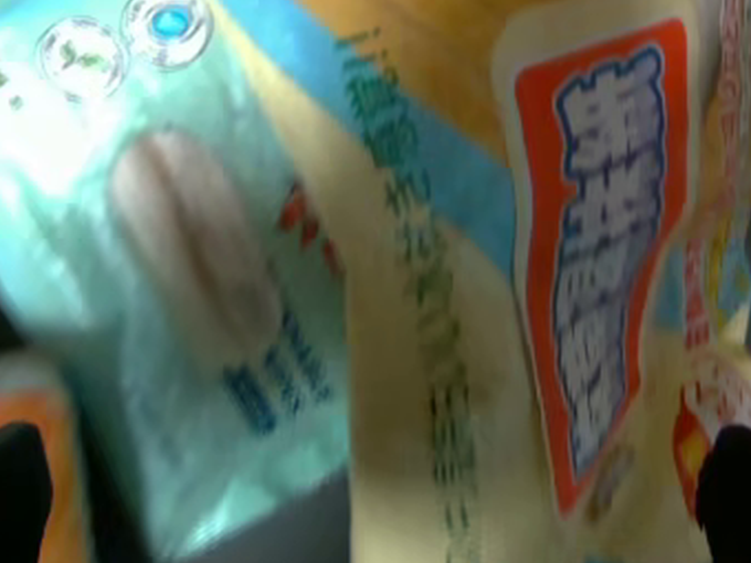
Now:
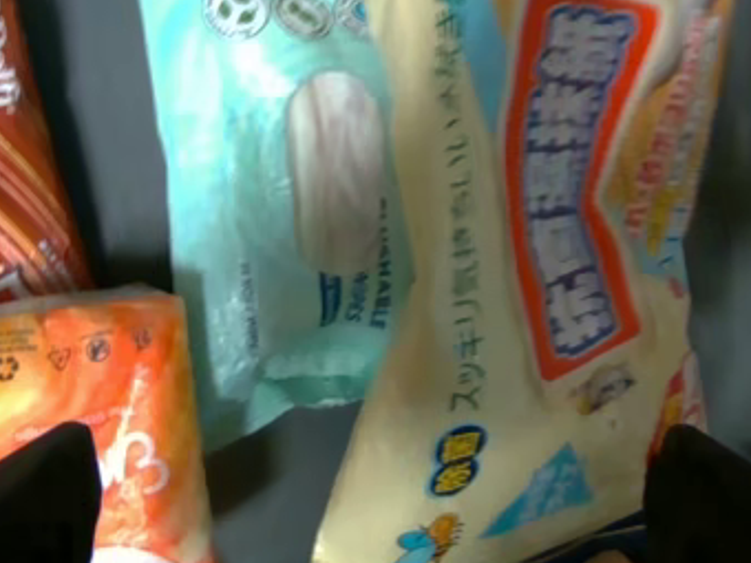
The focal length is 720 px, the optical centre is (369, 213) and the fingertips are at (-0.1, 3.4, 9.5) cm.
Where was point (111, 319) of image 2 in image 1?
out of view
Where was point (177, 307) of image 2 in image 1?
[61, 405]
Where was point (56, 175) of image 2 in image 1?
out of view
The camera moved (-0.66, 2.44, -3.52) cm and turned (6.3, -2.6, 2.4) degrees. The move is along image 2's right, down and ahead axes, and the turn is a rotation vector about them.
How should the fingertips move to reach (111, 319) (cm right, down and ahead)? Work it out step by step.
Match in image 1: out of view, so can't triangulate
Estimated depth ≈ 14.3 cm
Right of the camera = (x - centre x) × depth / focal length = (111 - 369) × 14.3 / 720 = -5.1 cm
Down from the camera = (y - centre y) × depth / focal length = (319 - 213) × 14.3 / 720 = 2.1 cm
From the fingertips = (right, down, depth) - fingertips = (-5.1, 2.1, 14.3) - (-0.1, 3.4, 9.5) = (-5.0, -1.3, 4.8) cm
Between the fingers? no
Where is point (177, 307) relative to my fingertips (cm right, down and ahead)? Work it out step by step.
Match in image 1: (61, 405)
Lens distortion: small
Without the rotation = (61, 405) rotated by (-6.3, 2.6, -2.4) degrees = (98, 501)
Disparity in y = 501 - 307 = 194 px
Pixels from centre = 501 - 213 = 288 px
Depth = (focal length × move down - pixels from centre × move ahead) / disparity = (720 × 2.44 - 288 × (-3.52)) / 194 = (1756.8 - (-1013.76)) / 194 = 2770.56 / 194 = 14.3 cm
Right of the camera = (x - centre x) × depth / focal length = (177 - 369) × 14.3 / 720 = -3.8 cm
Down from the camera = (y - centre y) × depth / focal length = (307 - 213) × 14.3 / 720 = 1.9 cm
From the fingertips = (right, down, depth) - fingertips = (-3.8, 1.9, 14.3) - (-0.1, 3.4, 9.5) = (-3.7, -1.5, 4.8) cm
Between the fingers? no
